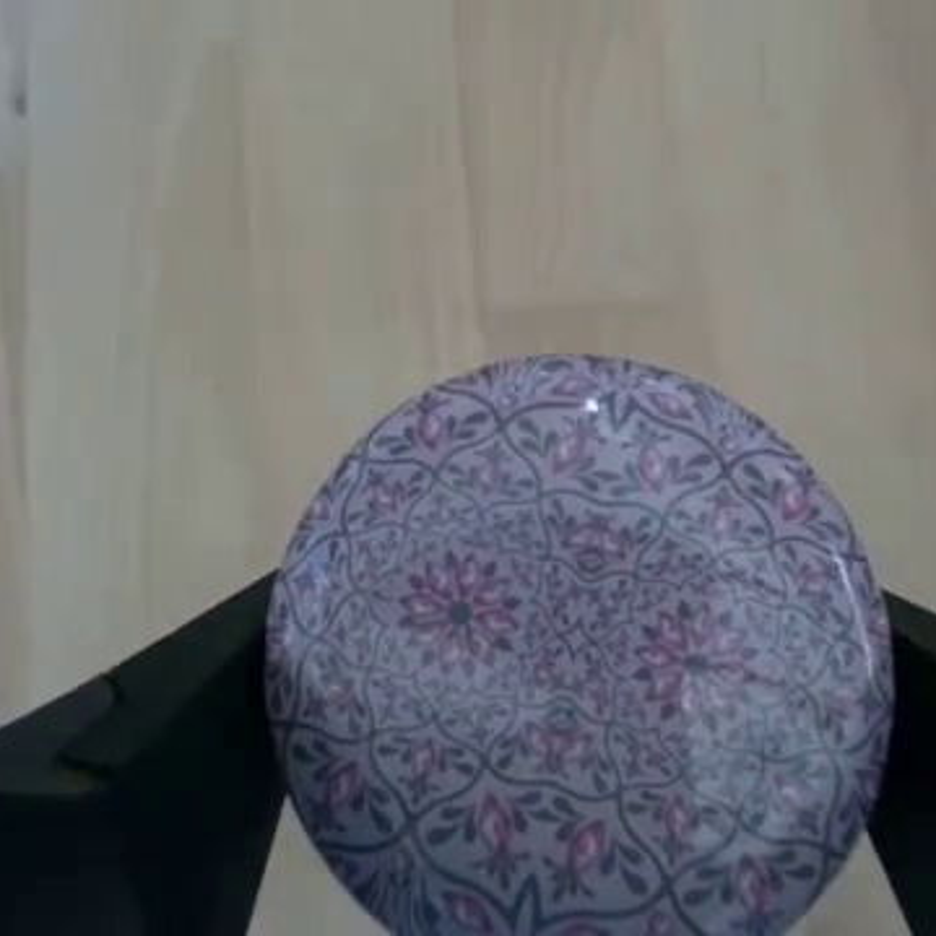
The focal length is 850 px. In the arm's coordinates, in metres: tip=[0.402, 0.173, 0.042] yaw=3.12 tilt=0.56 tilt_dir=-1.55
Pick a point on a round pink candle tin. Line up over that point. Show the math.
Round pink candle tin: at (578, 638)
Going straight down, the gripper lands at: (572, 604)
Error right in the picture ≈ -0.001 m
Error up in the picture ≈ -0.004 m
Picture right, in the arm's axes = (cos(yaw), sin(yaw)) = (cos(3.12), sin(3.12)) = (-1.000, 0.022)
Picture up, in the arm's axes = (-sin(yaw), cos(yaw)) = (-0.022, -1.000)
Move = error right · picture right + error up · picture up = -0.001 · (-1.000, 0.022) + (-0.004) · (-0.022, -1.000) = (0.001, 0.004) m
Goal = tip + move = (0.402, 0.173) + (0.001, 0.004) = (0.403, 0.177) m
Length of the move = √(0.001² + 0.004²) = 0.004 m
Lined up to begin with (within 0.02 m)? 0.004 < 0.02, so yes
